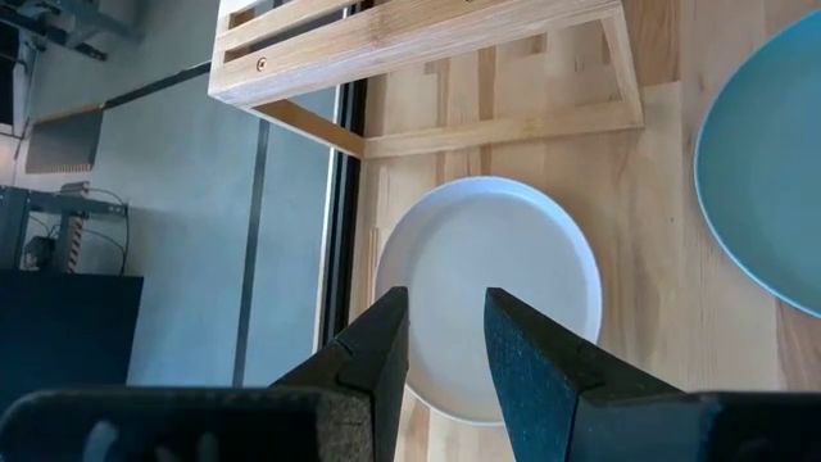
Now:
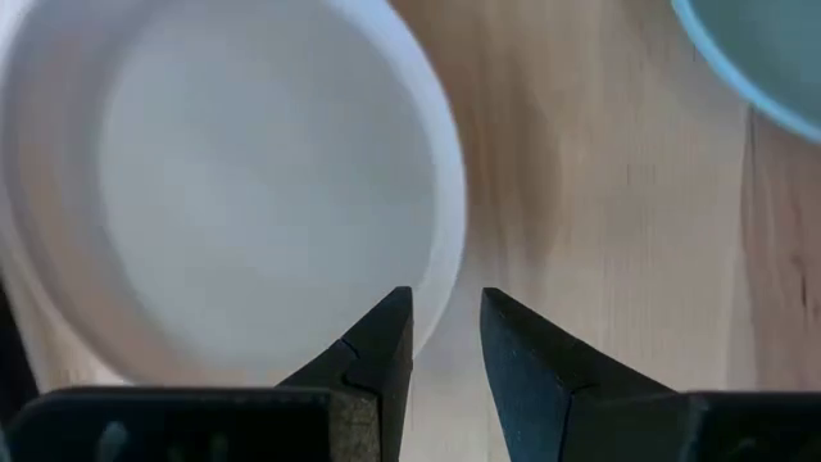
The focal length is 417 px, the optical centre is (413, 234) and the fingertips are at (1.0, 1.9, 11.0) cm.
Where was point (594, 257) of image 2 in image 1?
[681, 363]
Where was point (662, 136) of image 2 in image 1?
[722, 297]
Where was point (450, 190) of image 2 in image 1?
[593, 299]
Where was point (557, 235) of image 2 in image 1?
[656, 344]
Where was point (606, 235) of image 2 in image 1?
[688, 349]
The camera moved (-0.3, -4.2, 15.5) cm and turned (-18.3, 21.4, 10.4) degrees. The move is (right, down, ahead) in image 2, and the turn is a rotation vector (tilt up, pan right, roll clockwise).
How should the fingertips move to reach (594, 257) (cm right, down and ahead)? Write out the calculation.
In image 1: (681, 363)
Lens distortion: small
Without the rotation = (681, 363) rotated by (18.3, -21.4, -10.4) degrees = (496, 188)
Parallax in x = 496 - 594 = -98 px
Pixels from centre = 496 - 413 = 83 px
Depth = (focal length * move right - pixels from centre * move ahead) / parallax = (417 * (-0.3) - 83 * 15.5) / (-98) = (-125.1 - 1286.5) / (-98) = -1411.6 / (-98) = 14.4 cm
Right of the camera = (x - centre x) * depth / focal length = (594 - 413) * 14.4 / 417 = 6.3 cm
Down from the camera = (y - centre y) * depth / focal length = (257 - 234) * 14.4 / 417 = 0.8 cm
Offset = (right, down, depth) - fingertips = (6.3, 0.8, 14.4) - (1.0, 1.9, 11.0) = (5.3, -1.1, 3.4) cm
Between the fingers? no
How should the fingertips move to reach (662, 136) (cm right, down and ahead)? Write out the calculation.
In image 1: (722, 297)
Lens distortion: small
Without the rotation = (722, 297) rotated by (18.3, -21.4, -10.4) degrees = (523, 127)
Parallax in x = 523 - 662 = -139 px
Pixels from centre = 523 - 413 = 110 px
Depth = (focal length * move right - pixels from centre * move ahead) / parallax = (417 * (-0.3) - 110 * 15.5) / (-139) = (-125.1 - 1705) / (-139) = -1830.1 / (-139) = 13.2 cm
Right of the camera = (x - centre x) * depth / focal length = (662 - 413) * 13.2 / 417 = 7.9 cm
Down from the camera = (y - centre y) * depth / focal length = (136 - 234) * 13.2 / 417 = -3.1 cm
Offset = (right, down, depth) - fingertips = (7.9, -3.1, 13.2) - (1.0, 1.9, 11.0) = (6.9, -5.0, 2.2) cm
Between the fingers? no
